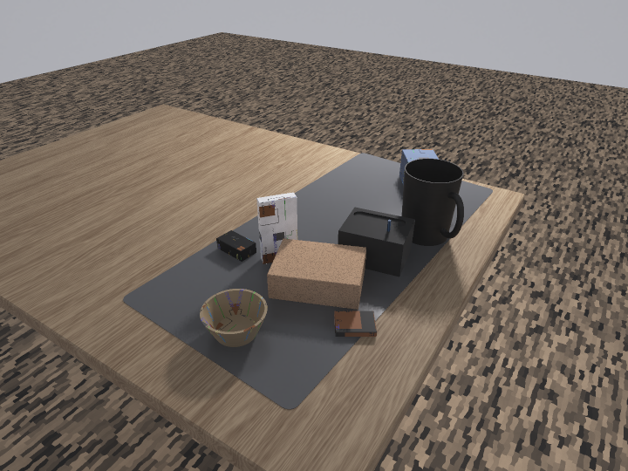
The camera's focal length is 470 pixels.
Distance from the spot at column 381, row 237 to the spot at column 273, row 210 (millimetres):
163
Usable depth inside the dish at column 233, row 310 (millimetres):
32
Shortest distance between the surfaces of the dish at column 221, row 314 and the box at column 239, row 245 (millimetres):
111
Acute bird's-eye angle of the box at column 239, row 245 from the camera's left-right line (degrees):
40
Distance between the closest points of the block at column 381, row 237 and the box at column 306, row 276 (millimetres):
4
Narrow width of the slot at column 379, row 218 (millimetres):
20
